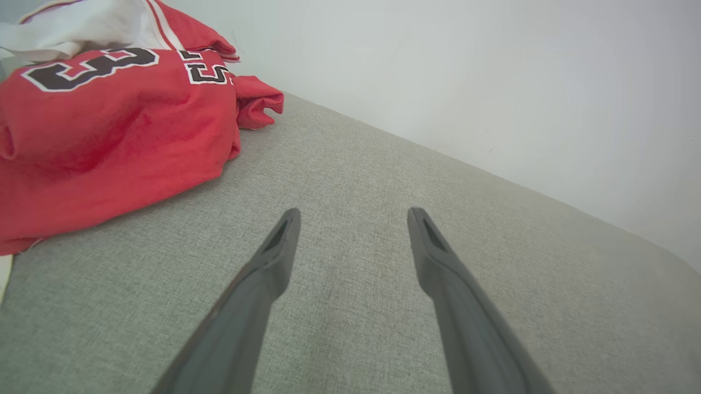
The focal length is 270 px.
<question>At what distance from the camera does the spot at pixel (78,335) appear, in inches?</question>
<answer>It's about 5.2in away.</answer>
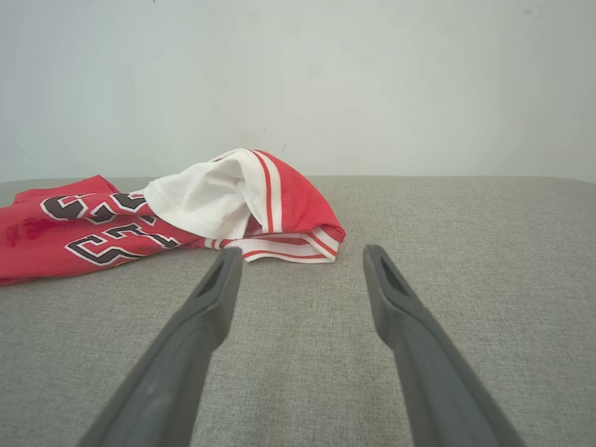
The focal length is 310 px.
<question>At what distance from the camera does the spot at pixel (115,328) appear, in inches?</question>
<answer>It's about 8.6in away.</answer>
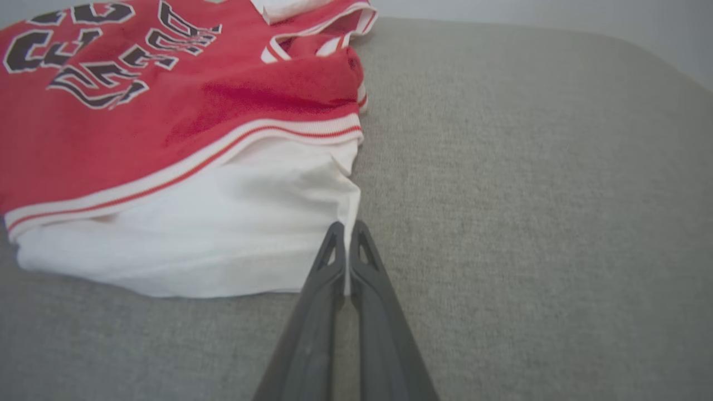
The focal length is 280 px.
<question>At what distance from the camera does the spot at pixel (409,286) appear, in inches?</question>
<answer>It's about 4.4in away.</answer>
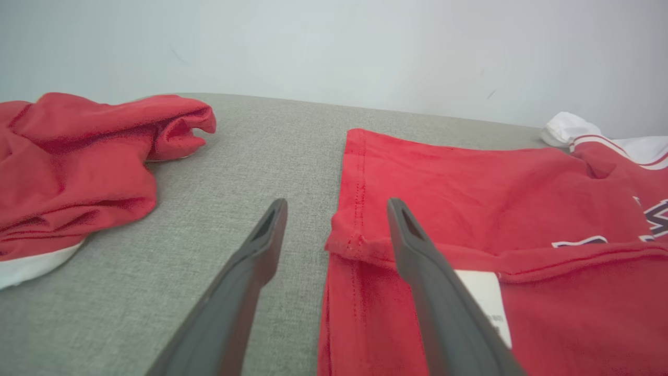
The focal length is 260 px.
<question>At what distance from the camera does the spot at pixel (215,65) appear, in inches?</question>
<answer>It's about 18.1in away.</answer>
